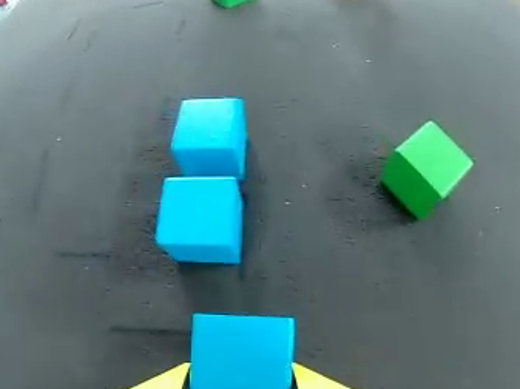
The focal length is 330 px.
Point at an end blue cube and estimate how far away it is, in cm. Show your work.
Pixel: (243, 354)
Opposite edges: (191, 364), (292, 367)
Apparent span = sqrt((292 - 191)^2 + (367 - 364)^2) = 101 px
Actual span ≈ 2.9 cm
Distance from the camera = focal length * actual span / apparent span = 330 * 2.9 / 101 = 9.5 cm
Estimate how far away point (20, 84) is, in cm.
22.2
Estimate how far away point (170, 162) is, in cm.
17.2
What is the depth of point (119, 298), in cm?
15.2
